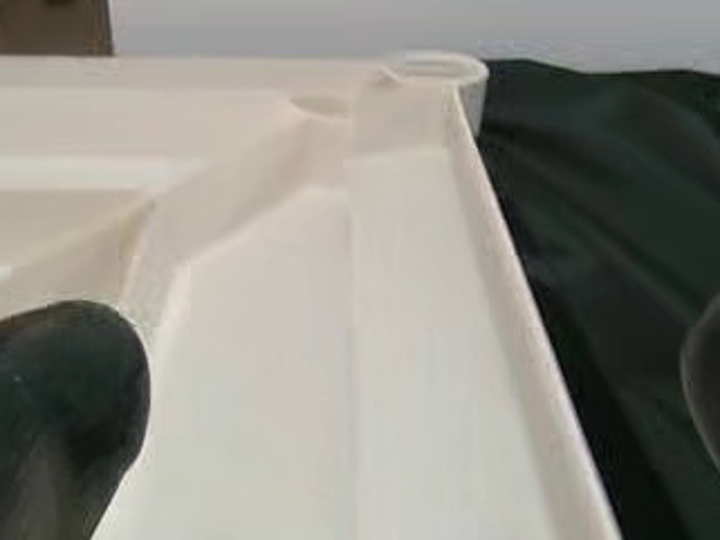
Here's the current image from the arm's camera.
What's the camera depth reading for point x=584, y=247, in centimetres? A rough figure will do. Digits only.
38
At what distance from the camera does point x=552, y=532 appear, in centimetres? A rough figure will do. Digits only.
18
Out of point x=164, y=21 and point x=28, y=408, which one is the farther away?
point x=164, y=21
